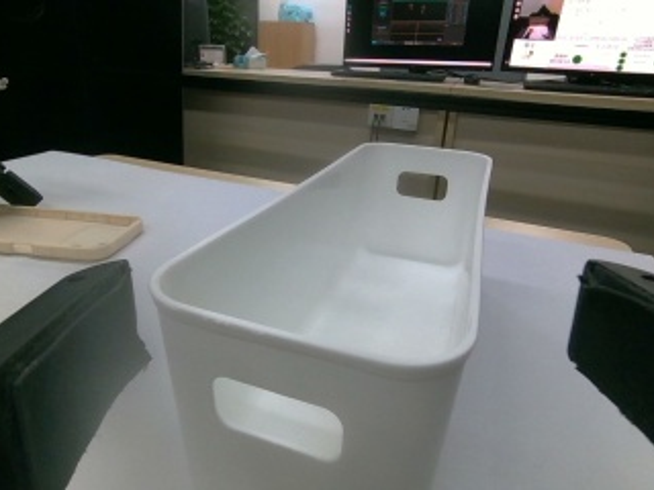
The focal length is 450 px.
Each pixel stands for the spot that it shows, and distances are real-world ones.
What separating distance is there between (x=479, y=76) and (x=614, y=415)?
166.7cm

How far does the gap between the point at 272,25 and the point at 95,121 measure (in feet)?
8.616

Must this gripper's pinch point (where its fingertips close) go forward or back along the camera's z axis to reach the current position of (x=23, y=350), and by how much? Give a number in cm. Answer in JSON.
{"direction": "back", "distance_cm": 5.4}

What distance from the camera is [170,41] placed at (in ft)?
4.391

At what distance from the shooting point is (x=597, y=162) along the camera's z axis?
139.1 cm

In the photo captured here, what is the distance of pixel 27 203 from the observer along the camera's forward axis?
1.430 ft

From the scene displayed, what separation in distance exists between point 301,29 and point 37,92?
104.69 inches

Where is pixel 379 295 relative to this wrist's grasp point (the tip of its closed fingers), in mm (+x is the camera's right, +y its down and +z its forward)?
(32, 30, 211)

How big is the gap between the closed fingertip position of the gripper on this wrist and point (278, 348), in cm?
2.7

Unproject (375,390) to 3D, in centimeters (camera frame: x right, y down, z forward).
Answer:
(1.2, 3.6, 11.1)

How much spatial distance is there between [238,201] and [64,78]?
4.488 feet

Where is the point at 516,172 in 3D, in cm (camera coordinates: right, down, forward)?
(62.2, -24.0, 148.2)

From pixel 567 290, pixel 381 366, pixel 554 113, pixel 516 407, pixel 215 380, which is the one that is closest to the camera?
pixel 381 366

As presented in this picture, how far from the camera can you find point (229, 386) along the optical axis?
23.1 centimetres

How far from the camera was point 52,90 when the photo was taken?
58.27 inches

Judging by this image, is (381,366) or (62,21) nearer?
(381,366)

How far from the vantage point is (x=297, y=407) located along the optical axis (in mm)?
222

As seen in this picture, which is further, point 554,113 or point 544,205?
point 544,205

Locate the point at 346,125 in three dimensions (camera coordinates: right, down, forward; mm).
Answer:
(68, -429, 1596)

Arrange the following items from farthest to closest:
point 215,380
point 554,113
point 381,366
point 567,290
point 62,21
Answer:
1. point 62,21
2. point 554,113
3. point 567,290
4. point 215,380
5. point 381,366

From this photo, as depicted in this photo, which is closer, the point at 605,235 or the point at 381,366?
the point at 381,366

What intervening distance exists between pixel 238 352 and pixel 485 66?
180.6 centimetres

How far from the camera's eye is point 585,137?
54.26 inches

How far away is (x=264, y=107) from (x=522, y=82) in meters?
0.940

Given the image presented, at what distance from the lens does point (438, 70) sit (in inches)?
68.68

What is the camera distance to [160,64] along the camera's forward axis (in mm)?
1374

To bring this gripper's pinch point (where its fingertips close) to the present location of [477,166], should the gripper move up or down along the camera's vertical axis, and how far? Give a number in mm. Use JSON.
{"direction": "up", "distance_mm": 65}
